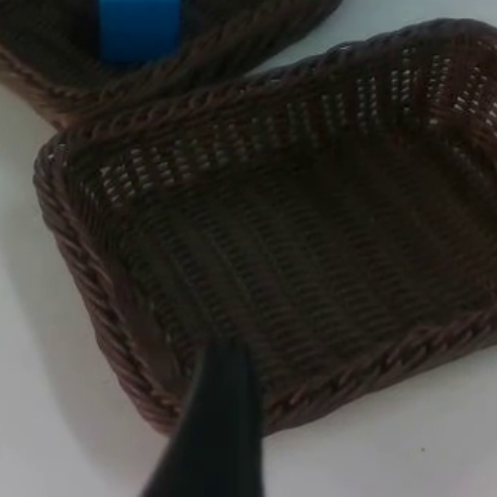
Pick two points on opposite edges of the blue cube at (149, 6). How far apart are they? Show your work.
Actual size ~ 4.8 cm
Edges: (98, 6), (178, 6)
Apparent size = 178 - 98 = 80 px
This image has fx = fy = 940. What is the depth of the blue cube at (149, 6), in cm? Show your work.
Depth = focal length * actual size / apparent size = 940 * 4.8 / 80 = 56.4 cm
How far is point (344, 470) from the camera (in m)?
0.441
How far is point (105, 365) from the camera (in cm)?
47.4
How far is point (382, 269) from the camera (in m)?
0.504
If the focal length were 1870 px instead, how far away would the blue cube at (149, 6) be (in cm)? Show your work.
Depth = focal length * actual size / apparent size = 1870 * 4.8 / 80 = 112.2 cm
